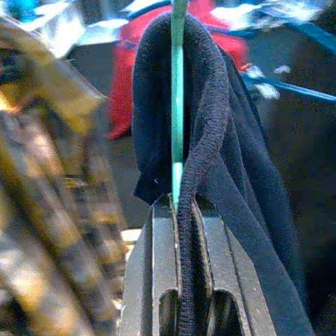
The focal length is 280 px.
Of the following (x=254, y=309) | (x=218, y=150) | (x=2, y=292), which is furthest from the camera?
(x=2, y=292)

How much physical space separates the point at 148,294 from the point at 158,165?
78mm

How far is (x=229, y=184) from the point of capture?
0.12 metres

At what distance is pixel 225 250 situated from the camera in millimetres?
76

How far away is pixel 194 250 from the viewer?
0.08m

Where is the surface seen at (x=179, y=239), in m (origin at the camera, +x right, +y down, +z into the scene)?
(0.003, 0.021, 0.082)

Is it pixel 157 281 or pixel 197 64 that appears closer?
pixel 157 281

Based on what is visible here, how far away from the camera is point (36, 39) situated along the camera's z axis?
0.35 metres

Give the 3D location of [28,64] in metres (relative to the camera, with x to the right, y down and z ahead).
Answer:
(-0.183, -0.135, 0.359)

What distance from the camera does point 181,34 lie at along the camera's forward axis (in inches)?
4.11

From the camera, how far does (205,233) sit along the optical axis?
0.260ft

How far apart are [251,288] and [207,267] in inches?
0.45

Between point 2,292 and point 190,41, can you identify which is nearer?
point 190,41

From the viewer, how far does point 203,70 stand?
0.11 metres

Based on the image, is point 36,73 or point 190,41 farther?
point 36,73

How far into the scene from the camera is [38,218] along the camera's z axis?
1.235ft

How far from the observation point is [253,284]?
0.228 ft

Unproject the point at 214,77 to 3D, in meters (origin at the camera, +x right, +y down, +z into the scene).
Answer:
(0.017, -0.033, 0.103)

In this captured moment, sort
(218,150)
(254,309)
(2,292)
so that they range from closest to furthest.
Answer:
(254,309), (218,150), (2,292)

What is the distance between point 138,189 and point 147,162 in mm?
16

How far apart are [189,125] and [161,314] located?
7.0 cm

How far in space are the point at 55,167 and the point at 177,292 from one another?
1.304 ft

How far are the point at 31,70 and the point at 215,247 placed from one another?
38.1 centimetres
